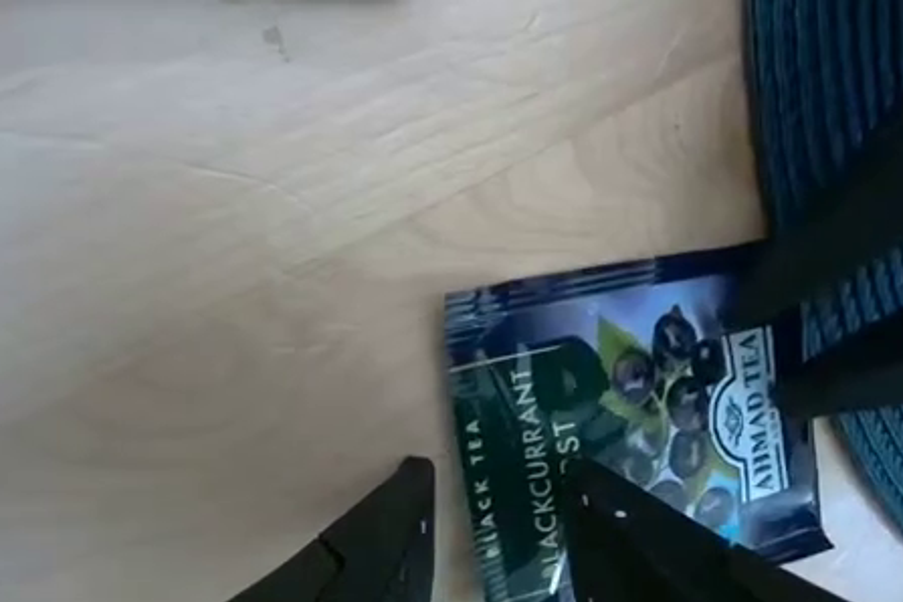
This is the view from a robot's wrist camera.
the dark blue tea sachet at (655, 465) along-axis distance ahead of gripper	0.9 cm.
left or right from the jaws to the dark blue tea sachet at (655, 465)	Right.
